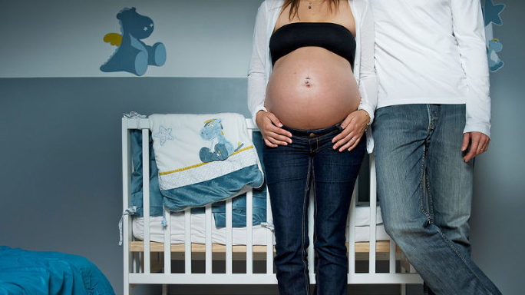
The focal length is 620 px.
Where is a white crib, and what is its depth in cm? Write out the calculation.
Location: (246, 250)
Endpoints: (122, 230), (417, 273)
Size in pixels = √((417 - 122)² + (273 - 230)²) = 298 px
Physical size ≈ 124.9 cm
Distance from the camera = focal length · physical size / size in pixels = 620 · 124.9 / 298 = 259.9 cm
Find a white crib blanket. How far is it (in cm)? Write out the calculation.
Location: (203, 158)
Endpoints: (154, 151), (261, 167)
Size in pixels = √((261 - 154)² + (167 - 151)²) = 108 px
Physical size ≈ 43.9 cm
Distance from the camera = focal length · physical size / size in pixels = 620 · 43.9 / 108 = 252.0 cm
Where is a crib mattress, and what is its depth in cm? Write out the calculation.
Location: (241, 231)
Endpoints: (133, 231), (381, 227)
Size in pixels = √((381 - 133)² + (231 - 227)²) = 248 px
Physical size ≈ 104.8 cm
Distance from the camera = focal length · physical size / size in pixels = 620 · 104.8 / 248 = 262.0 cm
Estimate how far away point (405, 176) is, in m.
2.26
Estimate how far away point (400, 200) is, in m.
2.26
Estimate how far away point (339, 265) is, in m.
2.32
